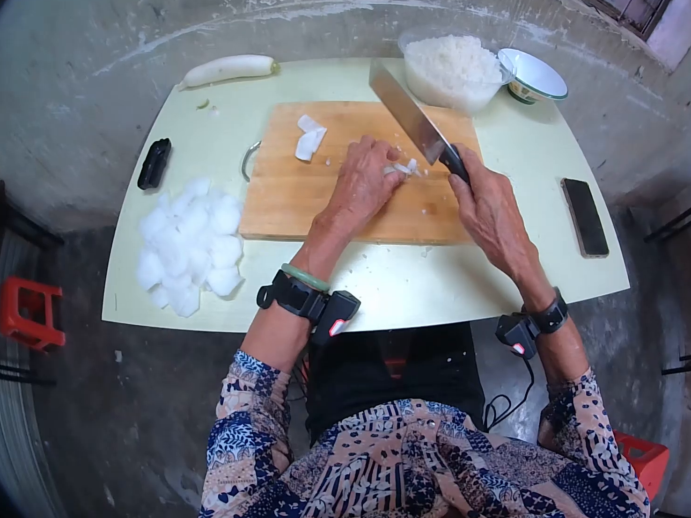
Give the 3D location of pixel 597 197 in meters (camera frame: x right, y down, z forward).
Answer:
(0.516, -0.123, 0.416)

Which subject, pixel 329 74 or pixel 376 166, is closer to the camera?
pixel 376 166

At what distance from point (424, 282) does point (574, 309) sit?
1.341 metres

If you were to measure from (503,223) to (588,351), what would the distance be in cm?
139.7

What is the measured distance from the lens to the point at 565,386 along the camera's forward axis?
27.9cm

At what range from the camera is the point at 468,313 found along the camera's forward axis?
14.53 inches

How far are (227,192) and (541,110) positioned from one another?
71.5 centimetres

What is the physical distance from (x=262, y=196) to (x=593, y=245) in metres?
0.581

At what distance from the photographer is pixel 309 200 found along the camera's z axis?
1.311 feet

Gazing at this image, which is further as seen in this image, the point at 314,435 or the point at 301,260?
the point at 314,435

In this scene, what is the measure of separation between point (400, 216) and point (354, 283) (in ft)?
0.375

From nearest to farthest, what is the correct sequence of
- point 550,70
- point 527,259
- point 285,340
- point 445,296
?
point 527,259 → point 285,340 → point 445,296 → point 550,70

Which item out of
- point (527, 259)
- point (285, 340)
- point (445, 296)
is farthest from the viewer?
point (445, 296)

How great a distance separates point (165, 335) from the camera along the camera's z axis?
3.364 ft

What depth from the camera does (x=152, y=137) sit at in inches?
18.39

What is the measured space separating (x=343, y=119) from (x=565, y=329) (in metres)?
0.466

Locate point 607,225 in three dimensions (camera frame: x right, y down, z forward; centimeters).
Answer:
(52.2, -6.1, 39.8)

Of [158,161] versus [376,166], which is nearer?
[376,166]

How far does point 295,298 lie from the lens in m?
0.322

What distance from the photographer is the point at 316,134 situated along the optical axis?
0.438 m

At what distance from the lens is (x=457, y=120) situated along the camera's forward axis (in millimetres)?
456

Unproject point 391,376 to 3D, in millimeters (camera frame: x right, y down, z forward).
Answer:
(96, 254, 582)

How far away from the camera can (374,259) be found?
39.7 cm
